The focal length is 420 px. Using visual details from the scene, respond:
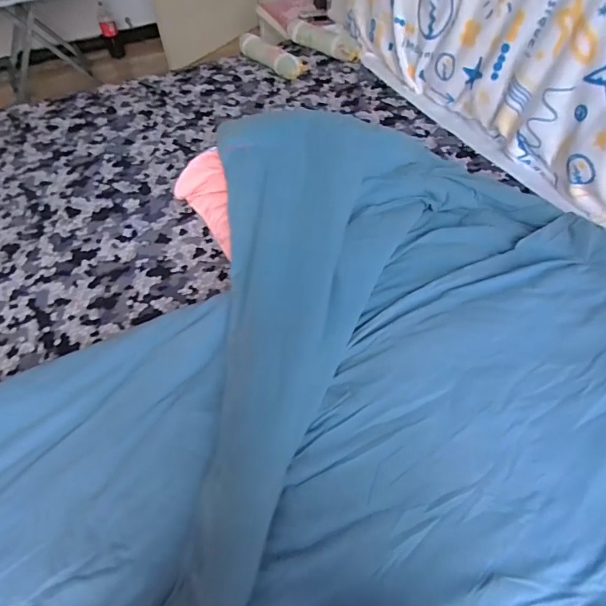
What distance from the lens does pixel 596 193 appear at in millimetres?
1048

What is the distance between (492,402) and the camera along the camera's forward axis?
2.336ft

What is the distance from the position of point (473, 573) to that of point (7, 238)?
49.03 inches

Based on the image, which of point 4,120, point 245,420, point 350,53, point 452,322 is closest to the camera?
point 245,420

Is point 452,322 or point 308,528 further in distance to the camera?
point 452,322

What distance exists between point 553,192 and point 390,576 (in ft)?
3.627

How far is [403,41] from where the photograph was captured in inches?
57.86

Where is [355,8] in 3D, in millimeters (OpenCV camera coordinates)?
(206, -1162, 1648)

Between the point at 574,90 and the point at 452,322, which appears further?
the point at 574,90

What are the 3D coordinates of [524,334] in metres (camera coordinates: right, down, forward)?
(0.426, 0.061, 0.804)

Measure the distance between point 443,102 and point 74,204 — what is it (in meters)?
1.228

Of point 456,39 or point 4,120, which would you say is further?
point 4,120

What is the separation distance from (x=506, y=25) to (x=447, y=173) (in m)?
0.447

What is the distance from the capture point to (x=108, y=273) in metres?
1.020

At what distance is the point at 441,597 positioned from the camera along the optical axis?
55.8 centimetres

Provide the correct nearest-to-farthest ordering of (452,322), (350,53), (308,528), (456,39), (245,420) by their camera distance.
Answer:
(308,528) → (245,420) → (452,322) → (456,39) → (350,53)

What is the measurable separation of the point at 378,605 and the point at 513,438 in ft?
1.068

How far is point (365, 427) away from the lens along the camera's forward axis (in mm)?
704

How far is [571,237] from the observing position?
974mm

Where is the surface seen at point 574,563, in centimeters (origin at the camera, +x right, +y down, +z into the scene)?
(38.0, 36.4, 58.4)

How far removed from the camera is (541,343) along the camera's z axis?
0.791 m

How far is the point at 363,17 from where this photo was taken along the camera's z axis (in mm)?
1628

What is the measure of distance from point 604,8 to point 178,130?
1.176 metres
